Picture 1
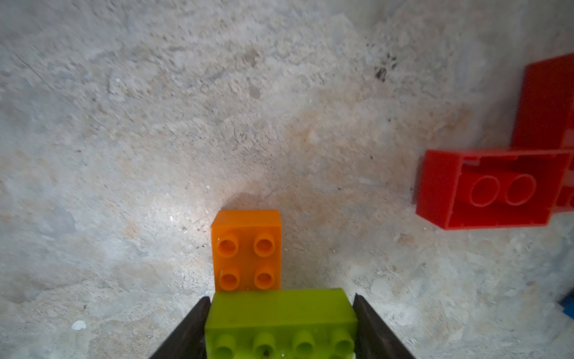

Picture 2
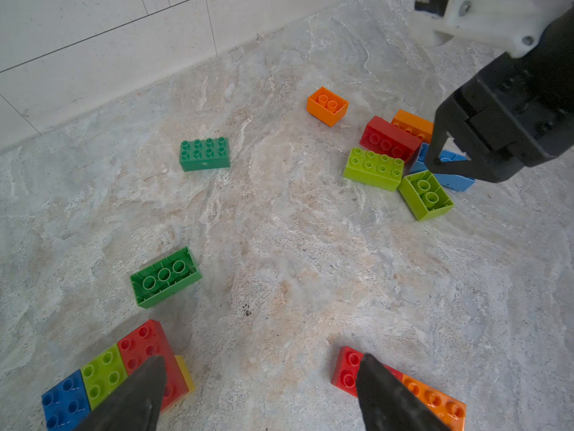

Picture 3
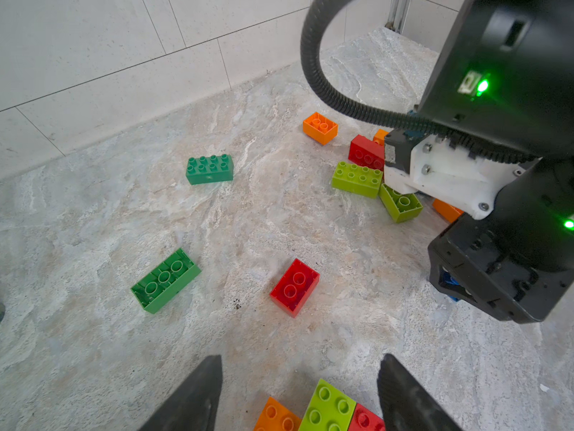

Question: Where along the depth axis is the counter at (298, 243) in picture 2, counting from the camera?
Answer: 0.270 m.

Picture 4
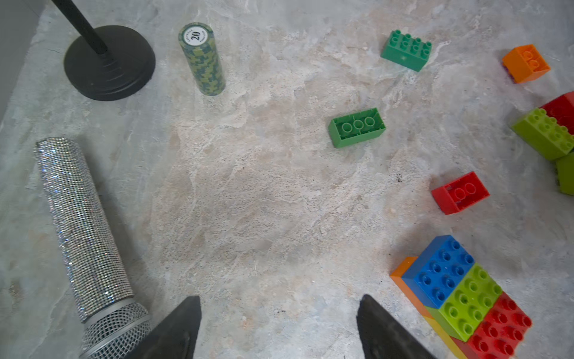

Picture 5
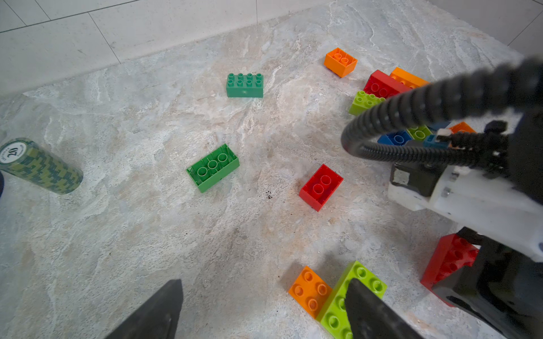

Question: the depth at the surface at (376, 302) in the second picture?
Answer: 0.245 m.

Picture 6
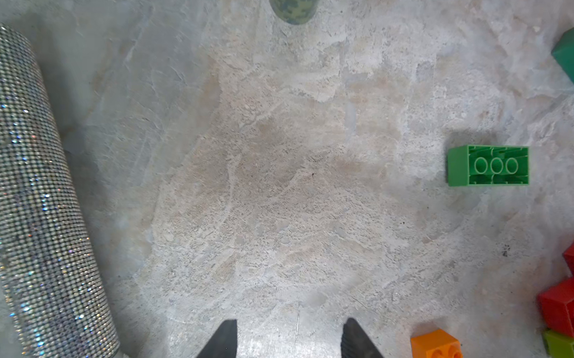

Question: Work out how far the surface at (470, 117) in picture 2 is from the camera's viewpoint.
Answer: 0.196 m.

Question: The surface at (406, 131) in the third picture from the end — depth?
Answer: 0.277 m.

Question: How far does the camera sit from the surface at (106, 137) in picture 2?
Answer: 0.333 m.

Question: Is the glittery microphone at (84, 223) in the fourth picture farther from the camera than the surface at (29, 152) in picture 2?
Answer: No.

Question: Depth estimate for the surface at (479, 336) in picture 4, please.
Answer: 0.180 m.

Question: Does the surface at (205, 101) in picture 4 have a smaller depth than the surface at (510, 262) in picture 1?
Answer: No.

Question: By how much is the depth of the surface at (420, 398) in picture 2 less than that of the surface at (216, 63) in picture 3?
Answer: 0.297 m.

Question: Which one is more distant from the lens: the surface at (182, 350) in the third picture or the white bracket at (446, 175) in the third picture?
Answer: The surface at (182, 350) in the third picture.

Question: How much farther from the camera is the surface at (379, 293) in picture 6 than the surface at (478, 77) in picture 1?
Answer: 0.095 m.

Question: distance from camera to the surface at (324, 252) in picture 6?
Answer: 0.187 m.

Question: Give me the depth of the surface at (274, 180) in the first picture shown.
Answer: 0.106 m.

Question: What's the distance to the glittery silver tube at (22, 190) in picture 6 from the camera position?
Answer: 0.126 m.

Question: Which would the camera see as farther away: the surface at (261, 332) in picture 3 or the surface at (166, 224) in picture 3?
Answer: The surface at (166, 224) in picture 3.

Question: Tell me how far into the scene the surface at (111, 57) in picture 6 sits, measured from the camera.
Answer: 0.170 m.

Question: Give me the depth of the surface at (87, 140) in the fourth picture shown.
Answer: 0.254 m.

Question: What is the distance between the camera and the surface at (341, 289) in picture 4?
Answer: 0.215 m.

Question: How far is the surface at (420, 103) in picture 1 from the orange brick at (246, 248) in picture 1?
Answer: 0.106 m.

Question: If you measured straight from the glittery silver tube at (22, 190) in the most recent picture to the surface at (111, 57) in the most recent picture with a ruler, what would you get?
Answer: 0.095 m.

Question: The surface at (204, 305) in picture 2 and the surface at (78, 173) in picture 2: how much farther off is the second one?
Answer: 0.067 m.

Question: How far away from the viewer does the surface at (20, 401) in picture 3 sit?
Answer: 0.235 m.

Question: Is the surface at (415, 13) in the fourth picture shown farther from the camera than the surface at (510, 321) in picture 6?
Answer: Yes.

